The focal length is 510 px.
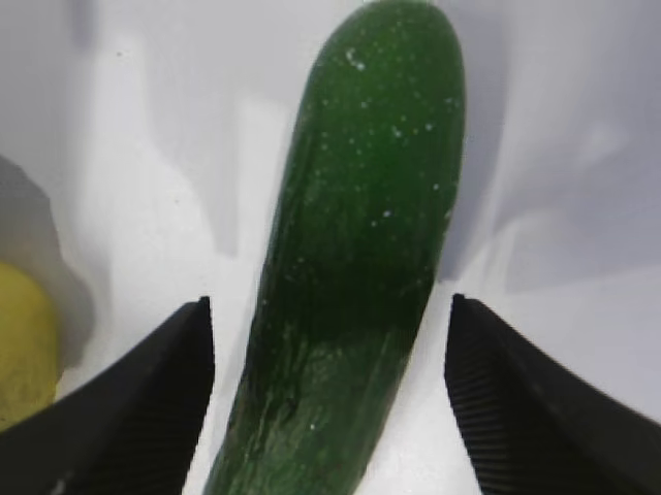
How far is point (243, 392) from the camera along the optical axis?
120 millimetres

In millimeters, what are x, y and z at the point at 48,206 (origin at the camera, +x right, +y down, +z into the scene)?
(-84, -6, 150)

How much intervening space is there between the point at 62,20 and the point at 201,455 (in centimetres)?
13.6

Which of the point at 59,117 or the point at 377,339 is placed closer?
the point at 377,339

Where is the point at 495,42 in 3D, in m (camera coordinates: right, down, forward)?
(0.041, -0.047, 0.128)

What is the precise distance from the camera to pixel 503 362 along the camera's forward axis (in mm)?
89

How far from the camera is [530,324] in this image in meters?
0.146

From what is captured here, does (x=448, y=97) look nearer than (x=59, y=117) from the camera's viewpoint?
Yes

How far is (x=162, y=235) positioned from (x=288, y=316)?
0.193ft

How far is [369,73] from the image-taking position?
10.0cm

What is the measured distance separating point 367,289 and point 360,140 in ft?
0.100

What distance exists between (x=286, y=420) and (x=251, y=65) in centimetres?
8.9

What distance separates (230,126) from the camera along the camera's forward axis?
13.9 cm

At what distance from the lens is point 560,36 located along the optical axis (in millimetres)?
127

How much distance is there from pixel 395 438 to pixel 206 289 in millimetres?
75

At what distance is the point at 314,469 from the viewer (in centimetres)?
11.8

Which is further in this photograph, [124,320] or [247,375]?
[124,320]

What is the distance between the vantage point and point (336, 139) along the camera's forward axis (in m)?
0.101

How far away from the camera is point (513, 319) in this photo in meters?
0.146

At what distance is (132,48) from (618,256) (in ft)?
0.467

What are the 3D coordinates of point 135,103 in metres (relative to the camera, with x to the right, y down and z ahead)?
(-0.054, -0.035, 0.140)
